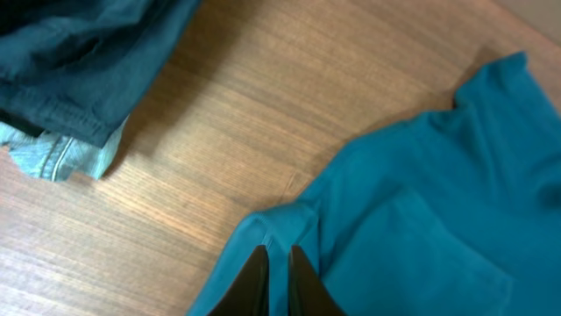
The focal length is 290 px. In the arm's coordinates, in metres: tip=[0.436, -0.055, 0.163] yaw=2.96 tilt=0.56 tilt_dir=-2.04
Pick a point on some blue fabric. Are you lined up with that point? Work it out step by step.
Blue fabric: at (423, 220)
Where the gripper would land: (246, 209)
Gap right in the picture ≈ 0.180 m
Gap up in the picture ≈ -0.013 m
Picture right, in the arm's axes = (cos(yaw), sin(yaw)) = (cos(2.96), sin(2.96)) = (-0.984, 0.181)
Picture up, in the arm's axes = (-sin(yaw), cos(yaw)) = (-0.181, -0.984)
Move = gap right · picture right + gap up · picture up = 0.180 · (-0.984, 0.181) + (-0.013) · (-0.181, -0.984) = (-0.175, 0.045) m
New position = tip + move = (0.436, -0.055) + (-0.175, 0.045) = (0.261, -0.010) m
Length of the move = √((-0.175)² + 0.045²) = 0.181 m
Lined up (within 0.02 m)? 0.181 ≥ 0.02, so no
